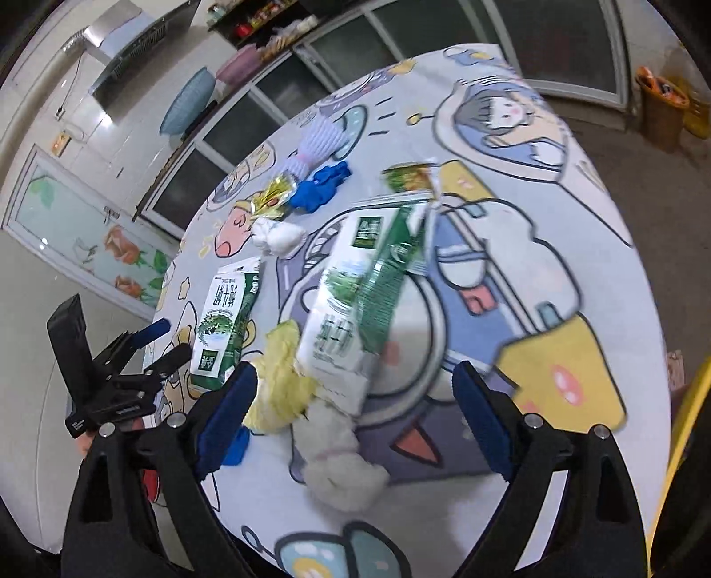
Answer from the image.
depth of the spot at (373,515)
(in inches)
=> 5
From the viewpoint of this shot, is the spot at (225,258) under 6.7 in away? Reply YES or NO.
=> NO
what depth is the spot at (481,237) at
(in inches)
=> 7
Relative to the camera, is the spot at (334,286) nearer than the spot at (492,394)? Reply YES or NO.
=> NO
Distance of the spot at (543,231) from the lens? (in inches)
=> 6
